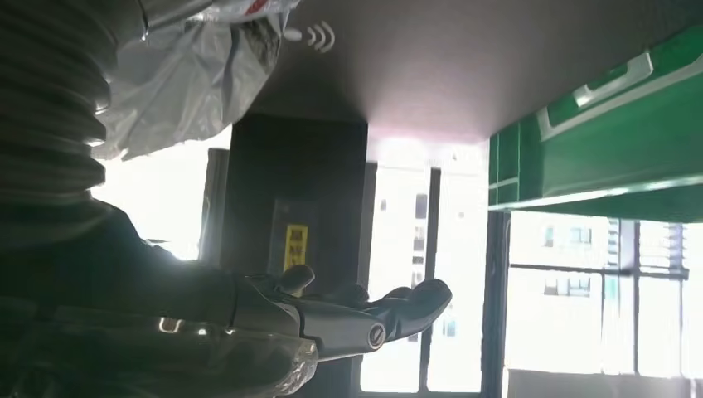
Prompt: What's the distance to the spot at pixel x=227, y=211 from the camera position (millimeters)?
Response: 408 mm

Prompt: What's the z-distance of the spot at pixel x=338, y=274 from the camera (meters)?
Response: 0.412 m

